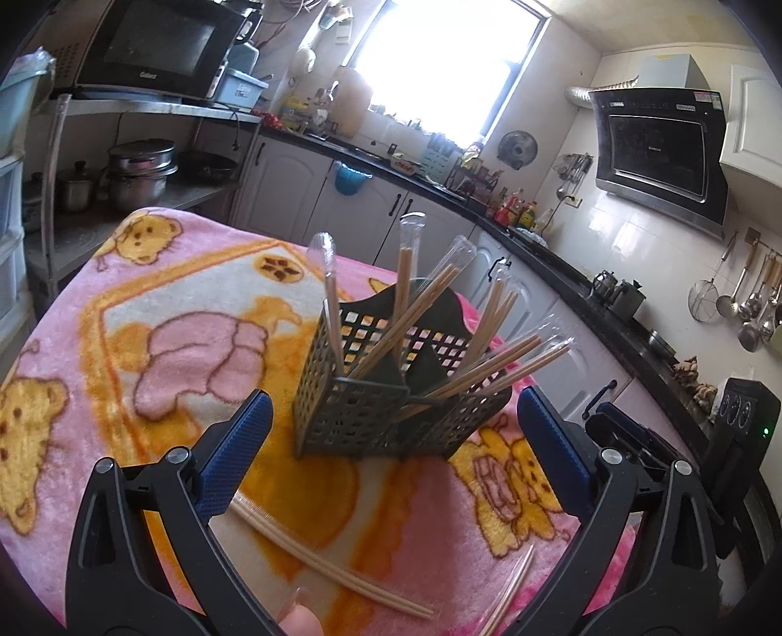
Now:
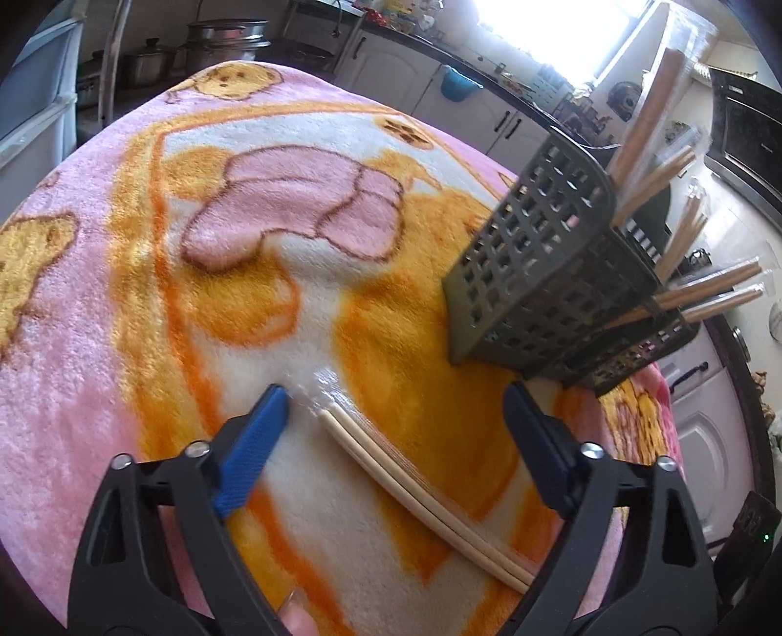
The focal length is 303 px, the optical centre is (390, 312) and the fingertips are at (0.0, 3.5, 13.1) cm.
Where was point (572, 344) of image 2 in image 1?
[376, 435]
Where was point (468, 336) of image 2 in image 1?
[299, 442]
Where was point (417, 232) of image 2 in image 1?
[275, 371]
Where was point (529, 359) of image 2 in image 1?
[350, 448]
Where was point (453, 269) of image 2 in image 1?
[296, 396]
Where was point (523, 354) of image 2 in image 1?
[343, 446]
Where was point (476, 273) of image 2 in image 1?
[301, 401]
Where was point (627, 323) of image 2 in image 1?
[415, 414]
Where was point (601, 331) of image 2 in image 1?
[394, 423]
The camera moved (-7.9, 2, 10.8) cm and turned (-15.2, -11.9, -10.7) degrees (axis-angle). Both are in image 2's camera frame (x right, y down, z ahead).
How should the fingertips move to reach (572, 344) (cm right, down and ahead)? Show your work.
In image 1: (376, 435)
Lens distortion: too large to triangulate
Depth by eye ≈ 15.0 cm
Right of the camera ≈ 10.5 cm
Down from the camera ≈ 1.9 cm
From the fingertips = (right, down, depth) - fingertips = (10.5, 1.9, 15.0) - (0.0, 3.5, 13.1) = (10.5, -1.6, 1.9) cm
Between the fingers? no
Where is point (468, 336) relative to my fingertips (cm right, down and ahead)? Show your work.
In image 1: (299, 442)
Lens distortion: too large to triangulate
Depth by eye ≈ 15.3 cm
Right of the camera ≈ 4.1 cm
Down from the camera ≈ 1.3 cm
From the fingertips = (right, down, depth) - fingertips = (4.1, 1.3, 15.3) - (0.0, 3.5, 13.1) = (4.1, -2.2, 2.2) cm
Between the fingers? no
